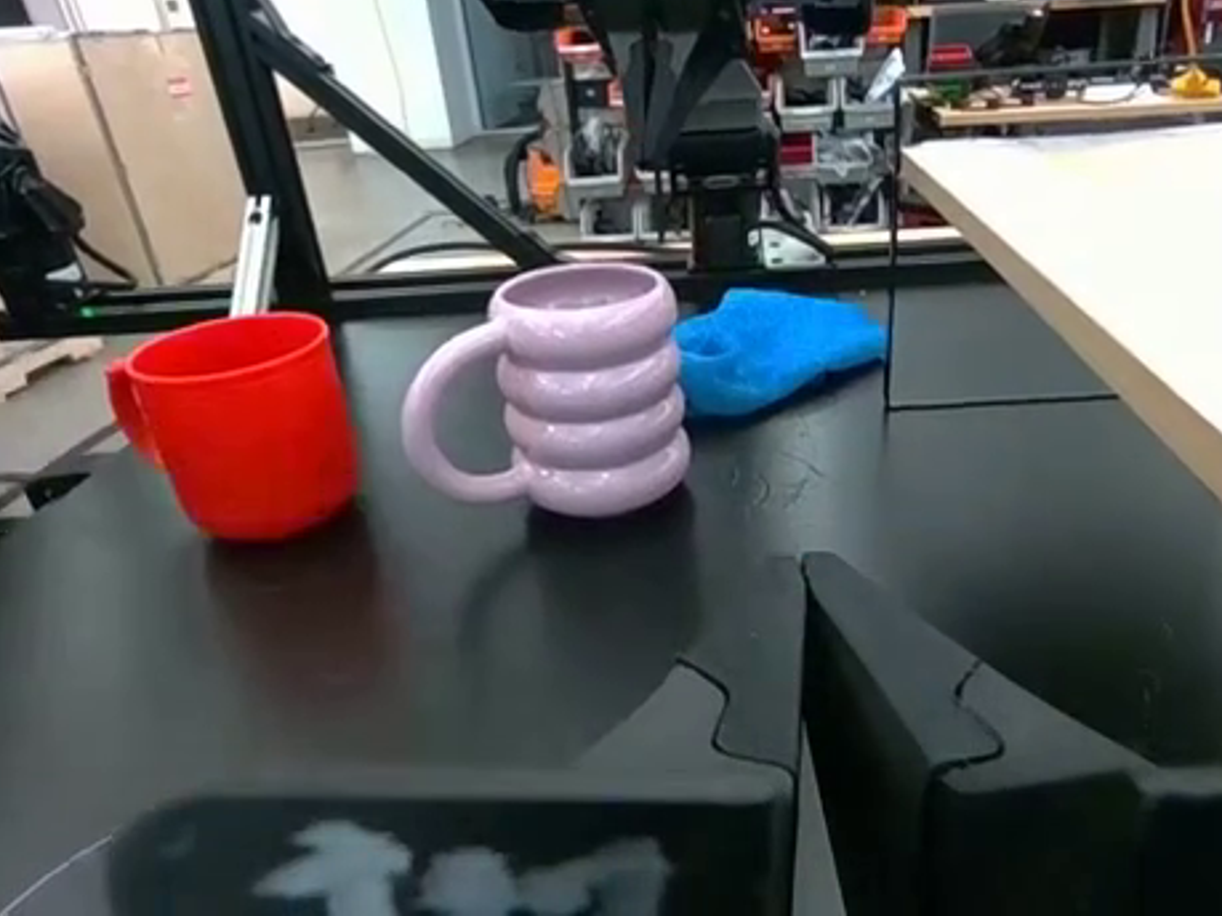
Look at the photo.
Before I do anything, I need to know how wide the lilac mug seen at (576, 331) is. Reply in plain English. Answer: The lilac mug seen at (576, 331) has a width of 11.8 centimeters.
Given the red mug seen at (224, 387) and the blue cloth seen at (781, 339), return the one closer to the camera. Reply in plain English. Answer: The nearer to the camera, of the red mug seen at (224, 387) and the blue cloth seen at (781, 339), is the red mug.
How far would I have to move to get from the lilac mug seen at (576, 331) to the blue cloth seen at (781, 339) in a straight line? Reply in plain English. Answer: The blue cloth seen at (781, 339) lies at a distance from the lilac mug seen at (576, 331) of about 20.7 centimeters.
